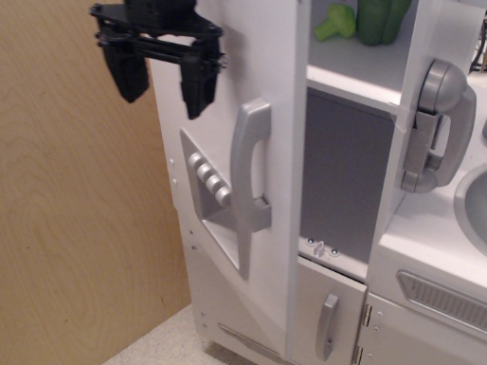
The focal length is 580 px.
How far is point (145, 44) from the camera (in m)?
0.399
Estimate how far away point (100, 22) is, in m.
0.408
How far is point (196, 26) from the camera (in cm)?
37.6
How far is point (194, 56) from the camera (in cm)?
37.6
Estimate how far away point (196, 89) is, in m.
0.390
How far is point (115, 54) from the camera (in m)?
0.405
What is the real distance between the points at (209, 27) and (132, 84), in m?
0.089
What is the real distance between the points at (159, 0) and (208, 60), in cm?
4.8
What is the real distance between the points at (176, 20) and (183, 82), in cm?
4.1
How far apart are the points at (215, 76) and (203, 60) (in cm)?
2.7
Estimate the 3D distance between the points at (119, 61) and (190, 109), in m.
0.062
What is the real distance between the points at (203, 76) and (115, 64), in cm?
7.1
